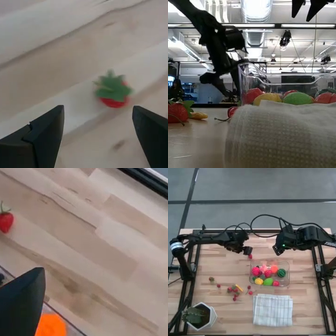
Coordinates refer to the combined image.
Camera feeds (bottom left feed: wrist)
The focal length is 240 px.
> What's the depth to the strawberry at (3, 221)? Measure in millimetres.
404 mm
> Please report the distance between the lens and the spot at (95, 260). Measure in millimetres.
420 mm
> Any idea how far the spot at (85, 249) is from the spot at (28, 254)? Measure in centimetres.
9.8 cm
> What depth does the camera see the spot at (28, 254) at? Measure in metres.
0.418 m
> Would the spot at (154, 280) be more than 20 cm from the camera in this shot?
yes
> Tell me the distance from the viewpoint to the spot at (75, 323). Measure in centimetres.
39.5 cm
